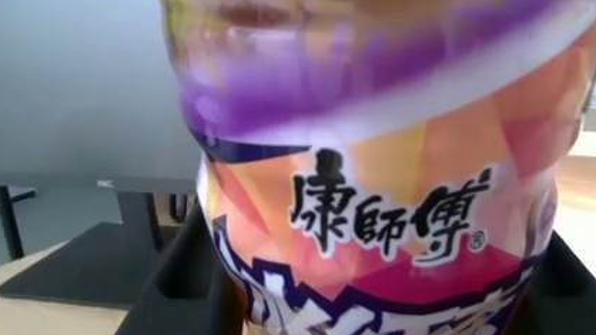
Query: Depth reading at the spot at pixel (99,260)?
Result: approx. 0.574 metres
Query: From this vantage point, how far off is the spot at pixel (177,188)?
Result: approx. 0.514 metres
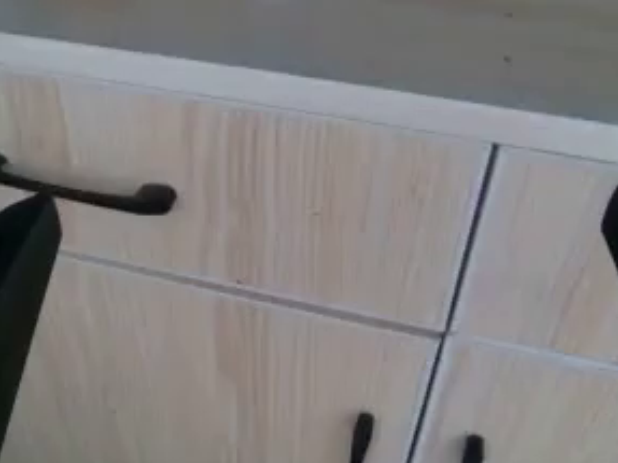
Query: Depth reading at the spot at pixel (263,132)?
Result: approx. 0.365 metres
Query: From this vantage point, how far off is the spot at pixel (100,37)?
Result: approx. 0.351 metres
